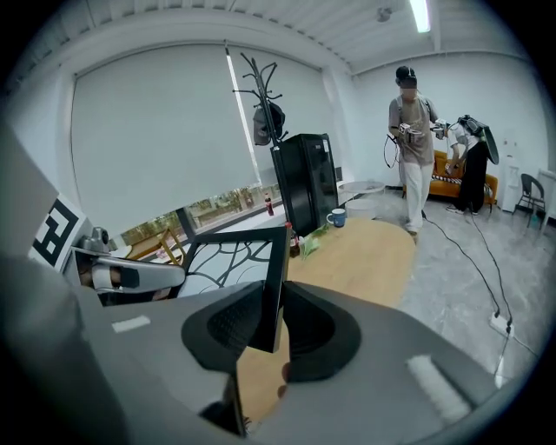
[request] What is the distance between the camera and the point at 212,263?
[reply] Somewhere near 14.7 cm.
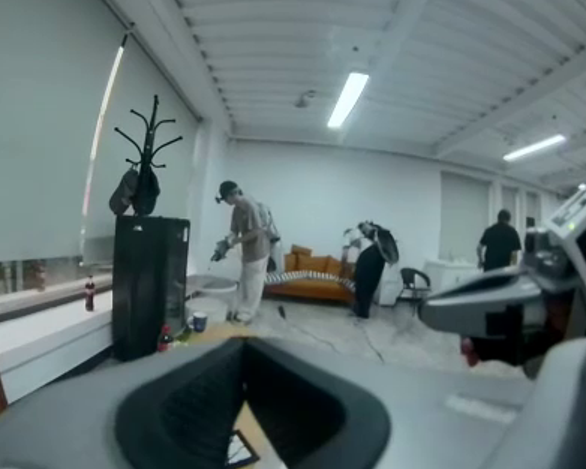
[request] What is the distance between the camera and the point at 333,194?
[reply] Somewhere near 381.5 cm.
